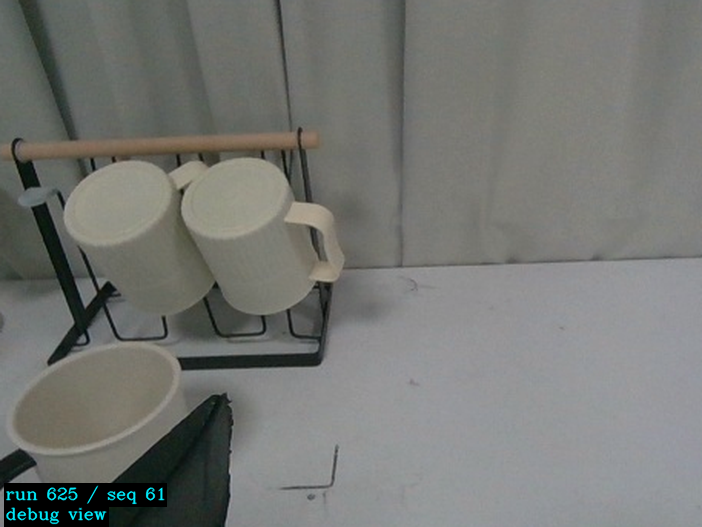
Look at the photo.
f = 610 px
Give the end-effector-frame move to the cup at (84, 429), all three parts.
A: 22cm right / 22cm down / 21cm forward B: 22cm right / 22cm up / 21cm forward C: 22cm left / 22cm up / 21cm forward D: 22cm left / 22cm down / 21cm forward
D
